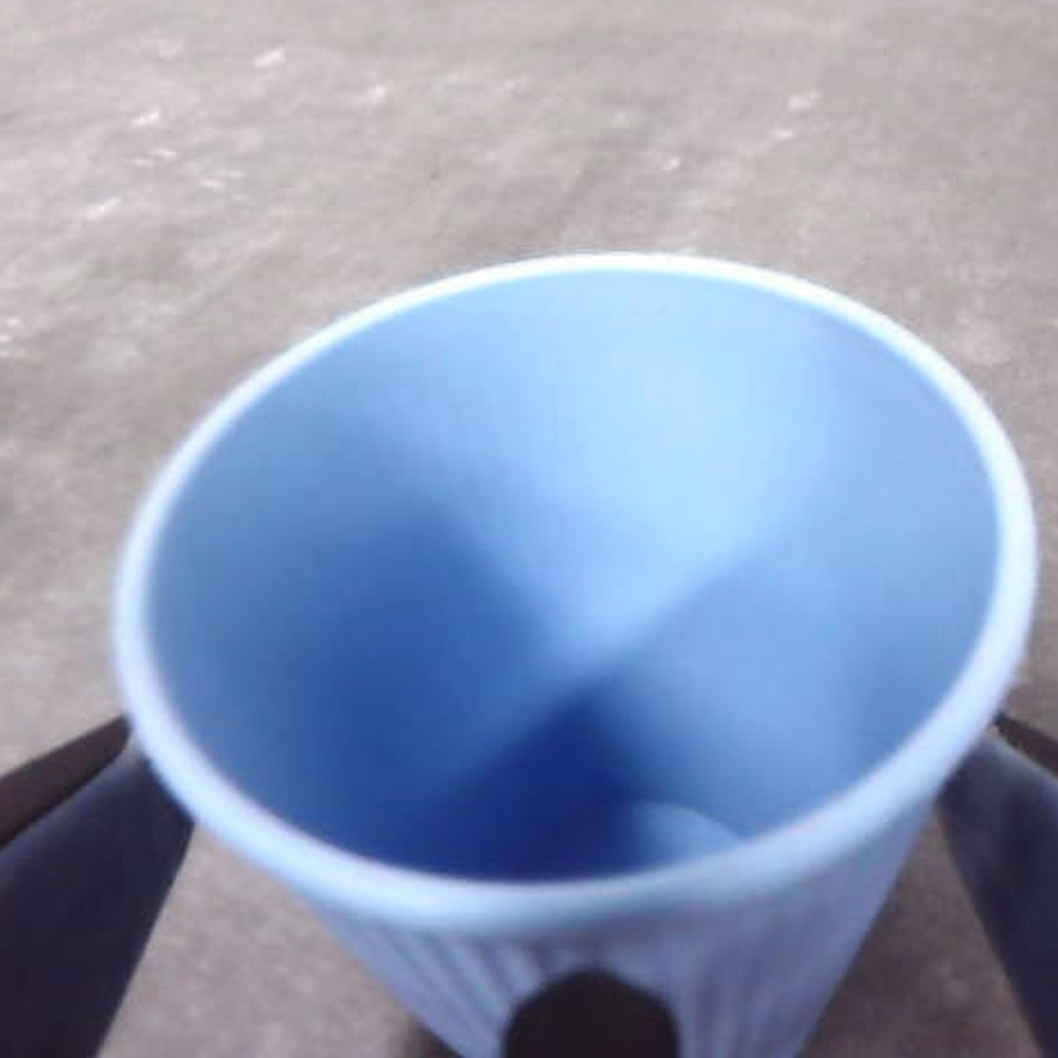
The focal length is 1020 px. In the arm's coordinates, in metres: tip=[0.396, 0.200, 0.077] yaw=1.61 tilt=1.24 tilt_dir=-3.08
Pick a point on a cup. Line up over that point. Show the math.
Cup: pixel (574, 615)
Spot straight below the gripper: (594, 904)
Gap right in the picture ≈ 0.000 m
Gap up in the picture ≈ 0.018 m
Picture right, in the arm's axes = (cos(yaw), sin(yaw)) = (cos(1.61), sin(1.61)) = (-0.039, 0.999)
Picture up, in the arm's axes = (-sin(yaw), cos(yaw)) = (-0.999, -0.039)
Move = gap right × picture right + gap up × picture up = 0.000 × (-0.039, 0.999) + 0.018 × (-0.999, -0.039) = (-0.018, -0.001) m
Goal = tip + move = (0.396, 0.200) + (-0.018, -0.001) = (0.378, 0.199) m
Length of the move = √((-0.018)² + (-0.001)²) = 0.018 m
Lined up to begin with (within 0.02 m)? 0.018 < 0.02, so yes
